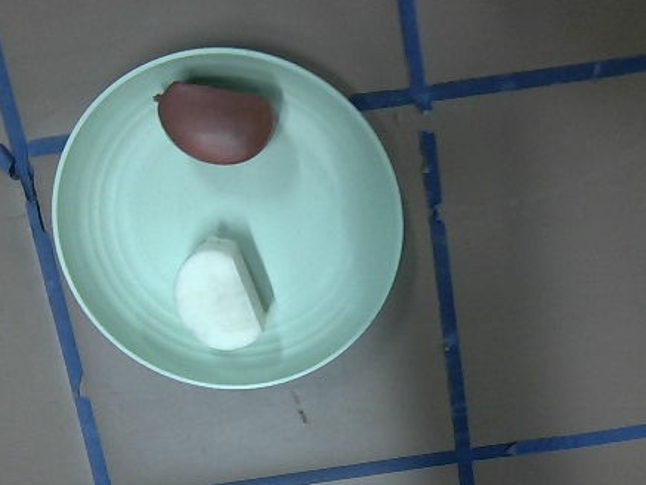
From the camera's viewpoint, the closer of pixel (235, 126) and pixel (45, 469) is pixel (235, 126).
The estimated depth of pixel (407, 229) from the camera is 16.6 inches.
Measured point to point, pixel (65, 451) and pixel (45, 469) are 0.8 inches apart.
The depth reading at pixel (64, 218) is 15.7 inches.
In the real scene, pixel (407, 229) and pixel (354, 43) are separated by 4.5 inches, point to point.
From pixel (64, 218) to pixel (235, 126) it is 4.5 inches.
